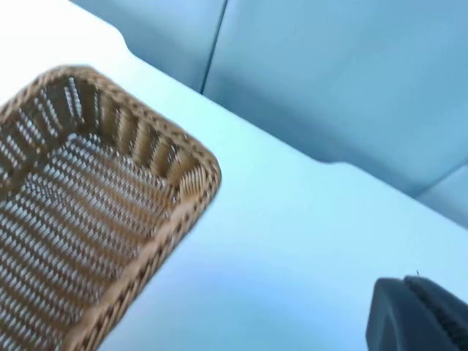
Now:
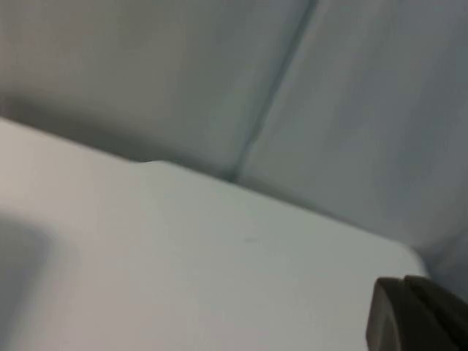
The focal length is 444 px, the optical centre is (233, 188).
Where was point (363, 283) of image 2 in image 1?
out of view
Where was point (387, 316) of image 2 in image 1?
on the gripper
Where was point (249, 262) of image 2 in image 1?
hidden
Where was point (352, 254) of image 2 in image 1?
out of view
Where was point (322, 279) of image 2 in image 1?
hidden
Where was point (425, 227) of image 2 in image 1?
out of view
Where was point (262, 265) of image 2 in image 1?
hidden
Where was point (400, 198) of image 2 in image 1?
out of view
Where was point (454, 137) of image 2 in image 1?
out of view
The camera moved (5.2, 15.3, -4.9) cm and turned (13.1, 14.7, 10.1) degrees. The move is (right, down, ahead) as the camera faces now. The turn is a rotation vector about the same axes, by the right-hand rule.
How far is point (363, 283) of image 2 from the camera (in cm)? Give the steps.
Match in image 1: out of view, so can't triangulate
Estimated depth ≈ 69.1 cm
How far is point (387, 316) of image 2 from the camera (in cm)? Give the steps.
Match in image 1: it moves with the camera, so can't triangulate
Estimated depth ≈ 10.5 cm
